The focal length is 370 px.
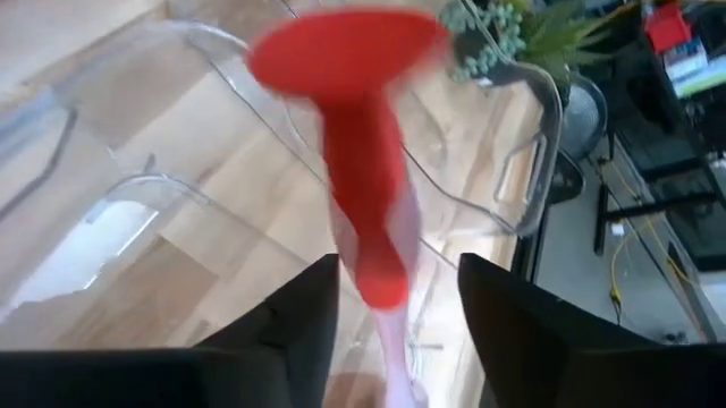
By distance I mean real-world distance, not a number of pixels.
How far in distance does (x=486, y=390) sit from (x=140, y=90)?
0.33m

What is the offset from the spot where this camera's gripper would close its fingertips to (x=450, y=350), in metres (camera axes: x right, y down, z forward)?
(0.054, 0.099, 0.186)

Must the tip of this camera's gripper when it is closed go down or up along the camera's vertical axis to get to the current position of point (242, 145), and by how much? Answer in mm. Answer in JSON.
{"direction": "up", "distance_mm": 55}

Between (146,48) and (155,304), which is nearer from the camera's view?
(155,304)

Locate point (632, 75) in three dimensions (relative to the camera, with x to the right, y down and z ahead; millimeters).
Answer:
(2105, -1041, 2931)

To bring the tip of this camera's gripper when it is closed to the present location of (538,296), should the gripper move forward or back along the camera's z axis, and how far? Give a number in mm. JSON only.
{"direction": "back", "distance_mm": 33}

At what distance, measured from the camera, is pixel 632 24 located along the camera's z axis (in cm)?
181.9

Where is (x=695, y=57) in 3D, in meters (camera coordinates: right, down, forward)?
(1.502, -0.682, 1.684)

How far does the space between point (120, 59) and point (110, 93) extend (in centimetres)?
2.1

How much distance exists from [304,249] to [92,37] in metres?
0.16

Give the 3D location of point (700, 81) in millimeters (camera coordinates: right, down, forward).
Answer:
(1556, -584, 1720)

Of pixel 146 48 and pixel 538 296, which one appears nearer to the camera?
pixel 538 296

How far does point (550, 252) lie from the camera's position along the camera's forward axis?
2.25m

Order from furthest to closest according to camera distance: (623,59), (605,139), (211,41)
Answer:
(605,139)
(623,59)
(211,41)

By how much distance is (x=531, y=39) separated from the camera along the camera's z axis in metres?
0.36

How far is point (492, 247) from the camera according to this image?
0.37 m

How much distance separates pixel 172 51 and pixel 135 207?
0.10 m

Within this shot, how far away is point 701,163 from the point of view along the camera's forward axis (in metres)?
2.08

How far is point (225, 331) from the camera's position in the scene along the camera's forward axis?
63 mm

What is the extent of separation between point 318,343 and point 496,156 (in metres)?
0.38

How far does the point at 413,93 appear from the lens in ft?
1.14

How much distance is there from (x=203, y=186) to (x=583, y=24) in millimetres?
372

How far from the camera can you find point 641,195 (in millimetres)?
3517

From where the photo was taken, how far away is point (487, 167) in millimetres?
402

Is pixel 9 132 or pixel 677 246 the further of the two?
pixel 677 246

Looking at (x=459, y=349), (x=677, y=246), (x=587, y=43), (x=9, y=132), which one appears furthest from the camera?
(x=677, y=246)

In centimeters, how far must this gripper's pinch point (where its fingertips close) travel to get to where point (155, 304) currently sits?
13.6
